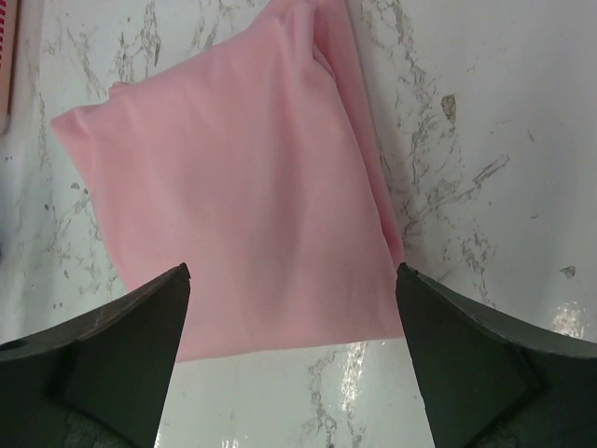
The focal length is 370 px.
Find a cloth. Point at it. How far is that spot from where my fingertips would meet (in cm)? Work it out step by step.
Where the fingertips would meet: pixel (292, 276), depth ≈ 14.9 cm
Cloth: pixel (230, 165), depth ≈ 21.8 cm
Forward = object depth − fingertip depth = 21.8 − 14.9 = 6.9 cm
Right of the fingertips ≈ -3.7 cm
Down from the fingertips ≈ -5.6 cm
Straight-line distance = √(forward² + right² + down²) = √(6.9² + (-3.7)² + (-5.6)²) = 9.6 cm
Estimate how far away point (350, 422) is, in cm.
21.0
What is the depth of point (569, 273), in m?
0.160
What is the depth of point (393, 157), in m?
0.203
